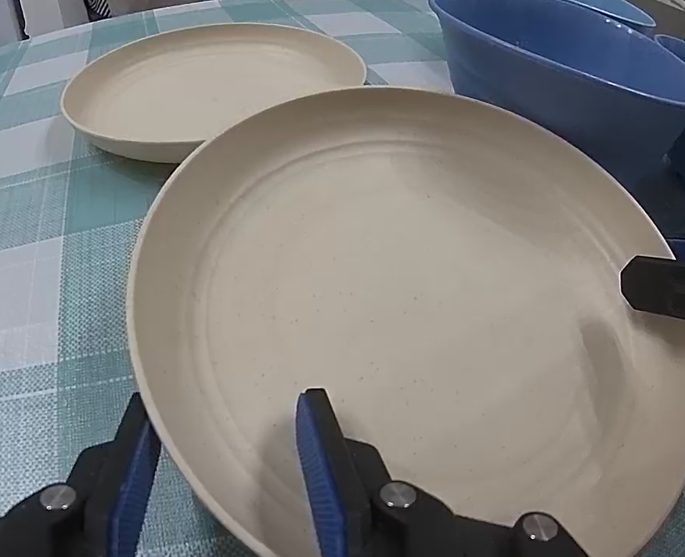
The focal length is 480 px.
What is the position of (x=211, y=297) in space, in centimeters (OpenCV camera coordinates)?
(-4.2, 0.6, 14.9)

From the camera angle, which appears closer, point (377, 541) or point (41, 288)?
point (377, 541)

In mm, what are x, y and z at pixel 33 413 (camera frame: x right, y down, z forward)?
(-105, 48, 137)

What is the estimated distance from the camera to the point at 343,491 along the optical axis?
0.08 m

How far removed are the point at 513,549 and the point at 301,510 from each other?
0.193ft

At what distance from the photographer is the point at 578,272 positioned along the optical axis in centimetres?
18.0

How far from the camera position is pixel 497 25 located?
273 millimetres

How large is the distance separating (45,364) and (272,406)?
91mm

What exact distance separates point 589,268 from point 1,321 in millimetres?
243

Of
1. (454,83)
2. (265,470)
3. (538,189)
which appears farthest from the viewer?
(454,83)

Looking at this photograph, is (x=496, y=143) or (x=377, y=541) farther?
(x=496, y=143)

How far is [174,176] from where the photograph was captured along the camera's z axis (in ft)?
0.49

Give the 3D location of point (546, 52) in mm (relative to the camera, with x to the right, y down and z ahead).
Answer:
(148, -150, 284)

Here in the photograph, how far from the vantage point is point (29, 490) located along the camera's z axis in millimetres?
118

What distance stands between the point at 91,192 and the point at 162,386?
0.524 ft

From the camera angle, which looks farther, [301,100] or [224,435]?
[301,100]

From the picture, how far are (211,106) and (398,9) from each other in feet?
1.06

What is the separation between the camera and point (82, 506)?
0.215ft

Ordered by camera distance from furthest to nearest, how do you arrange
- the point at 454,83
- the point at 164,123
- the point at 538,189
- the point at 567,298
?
the point at 164,123
the point at 454,83
the point at 538,189
the point at 567,298

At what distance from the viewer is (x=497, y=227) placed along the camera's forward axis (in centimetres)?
19.3

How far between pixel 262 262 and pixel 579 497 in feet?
0.43

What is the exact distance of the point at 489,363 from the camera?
153 mm

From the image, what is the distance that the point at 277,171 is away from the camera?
186 mm
